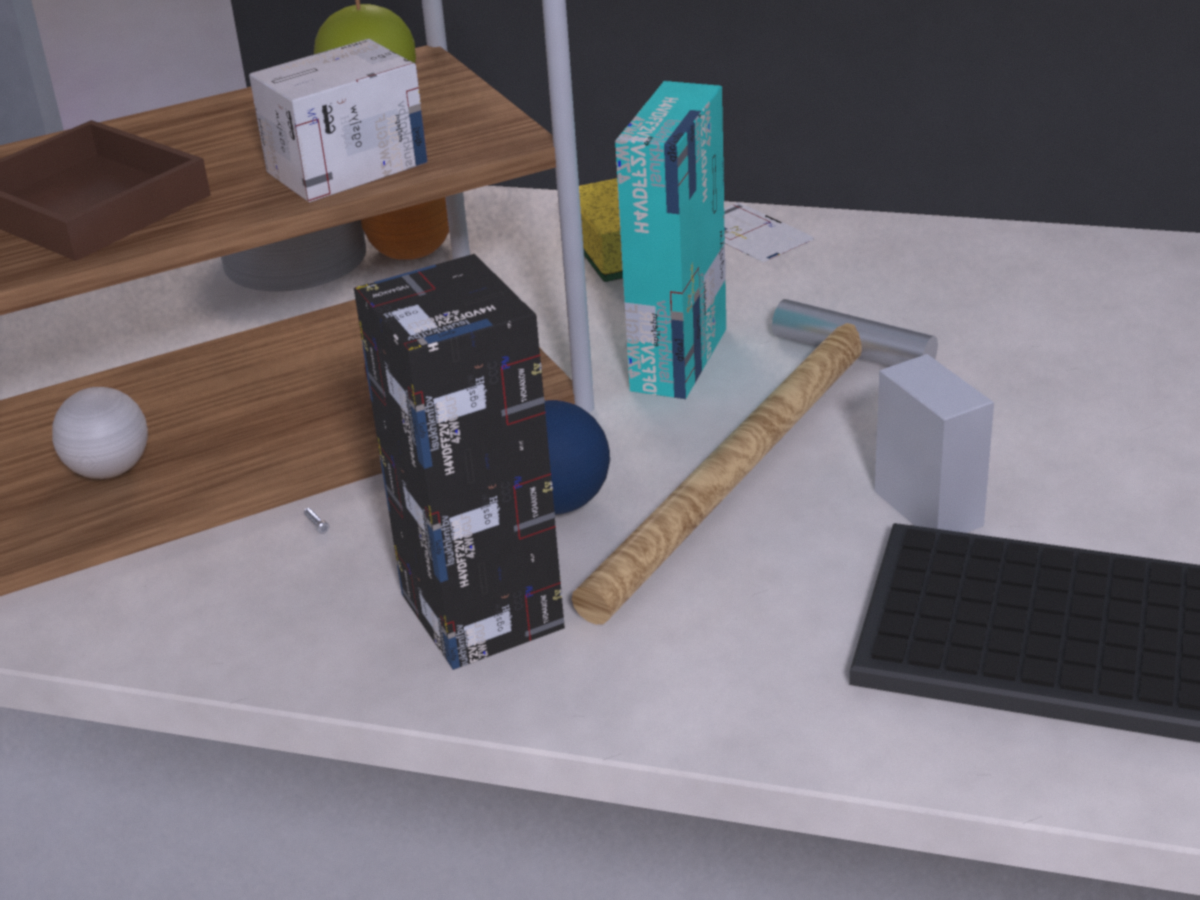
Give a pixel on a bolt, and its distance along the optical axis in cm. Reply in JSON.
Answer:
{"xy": [317, 521], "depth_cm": 103.6}

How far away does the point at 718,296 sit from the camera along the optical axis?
1.173 m

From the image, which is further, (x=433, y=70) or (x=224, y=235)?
(x=433, y=70)

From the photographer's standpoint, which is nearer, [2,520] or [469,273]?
[469,273]

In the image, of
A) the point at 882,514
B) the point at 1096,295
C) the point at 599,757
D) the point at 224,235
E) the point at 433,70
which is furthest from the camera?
the point at 1096,295

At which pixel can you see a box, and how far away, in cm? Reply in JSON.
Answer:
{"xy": [464, 455], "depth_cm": 85.9}

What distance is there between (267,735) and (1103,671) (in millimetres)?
435

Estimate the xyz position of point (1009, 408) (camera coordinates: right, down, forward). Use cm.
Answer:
(26.2, -2.7, 110.4)

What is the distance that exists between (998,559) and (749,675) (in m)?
0.158

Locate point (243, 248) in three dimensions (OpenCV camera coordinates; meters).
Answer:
(-0.199, -0.113, 0.966)

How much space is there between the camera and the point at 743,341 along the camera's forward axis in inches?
46.95

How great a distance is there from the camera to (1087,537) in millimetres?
990

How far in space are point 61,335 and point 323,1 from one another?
1.670 feet

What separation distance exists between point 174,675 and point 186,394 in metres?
0.273

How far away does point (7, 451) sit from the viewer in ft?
3.635

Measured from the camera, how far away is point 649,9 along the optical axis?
1.534m

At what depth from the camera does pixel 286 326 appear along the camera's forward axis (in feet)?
4.008

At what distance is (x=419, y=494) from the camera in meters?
0.876

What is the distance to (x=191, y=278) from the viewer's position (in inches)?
51.86
